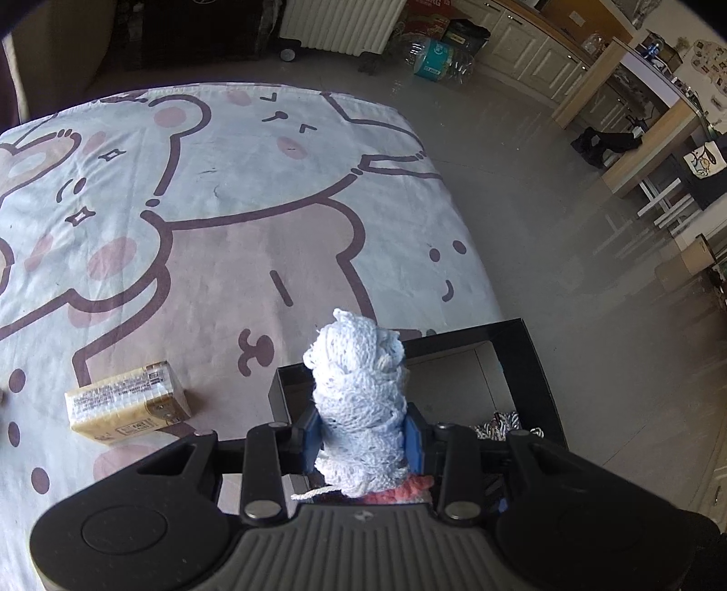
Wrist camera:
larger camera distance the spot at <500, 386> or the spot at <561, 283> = The spot at <561, 283>
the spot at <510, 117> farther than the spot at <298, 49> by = 0.377 metres
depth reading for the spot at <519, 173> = 0.903 metres
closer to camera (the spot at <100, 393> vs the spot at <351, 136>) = The spot at <100, 393>
